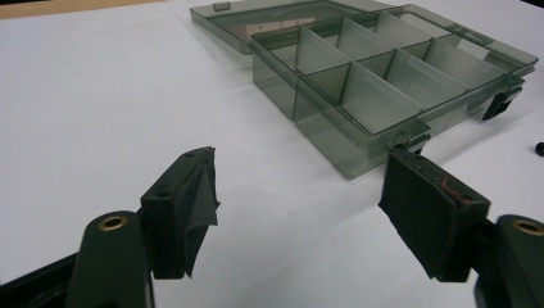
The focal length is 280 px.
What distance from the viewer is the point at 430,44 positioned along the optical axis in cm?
35.1

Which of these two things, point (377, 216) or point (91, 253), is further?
point (377, 216)

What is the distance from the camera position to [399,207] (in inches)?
3.61

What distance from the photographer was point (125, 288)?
0.163ft

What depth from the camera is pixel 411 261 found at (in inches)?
8.32

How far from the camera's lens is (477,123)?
332 mm

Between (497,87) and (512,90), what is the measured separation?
0.027 meters

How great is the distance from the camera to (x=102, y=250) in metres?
0.058

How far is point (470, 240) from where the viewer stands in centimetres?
6.9

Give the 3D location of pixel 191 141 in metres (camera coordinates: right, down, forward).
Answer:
(-0.082, -0.013, 0.285)

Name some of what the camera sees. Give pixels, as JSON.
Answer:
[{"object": "box", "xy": [348, 136]}]

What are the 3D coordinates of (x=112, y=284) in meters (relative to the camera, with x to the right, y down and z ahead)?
(-0.029, 0.024, 0.050)

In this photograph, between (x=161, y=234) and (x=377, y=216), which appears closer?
(x=161, y=234)

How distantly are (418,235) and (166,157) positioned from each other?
0.235 meters

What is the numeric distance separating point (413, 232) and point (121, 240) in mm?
80

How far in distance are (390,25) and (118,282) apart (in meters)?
0.445

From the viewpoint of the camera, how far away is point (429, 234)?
0.077m
